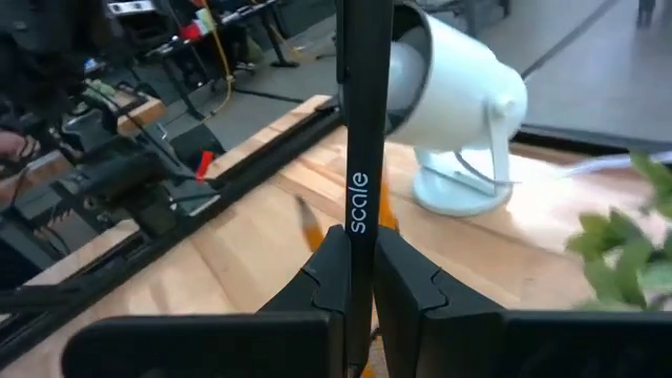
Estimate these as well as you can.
**Question:** In this picture, how far from the camera is the surface at (60, 332) in centimetres? Leave out the unit.
**Answer:** 41.5

**Question:** What depth does the camera see the surface at (368, 28) at in centimetres? Leave out the unit.
**Answer:** 7.7

**Question:** Does the surface at (349, 39) or the surface at (38, 189) sit farther from the camera?
**Answer:** surface at (38, 189)

